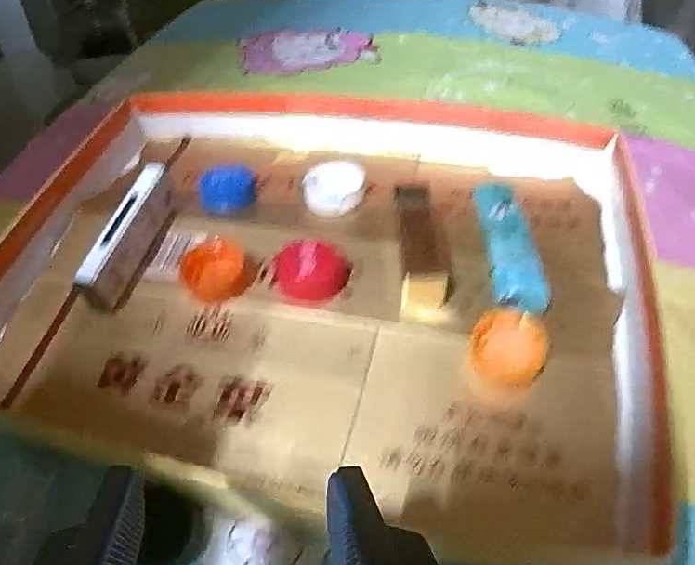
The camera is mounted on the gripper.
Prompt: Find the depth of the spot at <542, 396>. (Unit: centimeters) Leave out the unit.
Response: 21.0

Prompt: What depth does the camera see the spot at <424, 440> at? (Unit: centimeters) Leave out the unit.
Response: 20.0

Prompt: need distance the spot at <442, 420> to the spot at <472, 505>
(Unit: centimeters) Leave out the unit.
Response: 3.5

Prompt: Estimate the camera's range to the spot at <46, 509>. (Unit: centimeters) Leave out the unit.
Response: 18.2

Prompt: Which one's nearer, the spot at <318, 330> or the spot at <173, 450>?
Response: spot at <173, 450>

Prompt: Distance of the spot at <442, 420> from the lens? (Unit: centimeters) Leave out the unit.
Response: 20.5

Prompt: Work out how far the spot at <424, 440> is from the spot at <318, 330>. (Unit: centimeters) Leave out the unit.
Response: 6.4

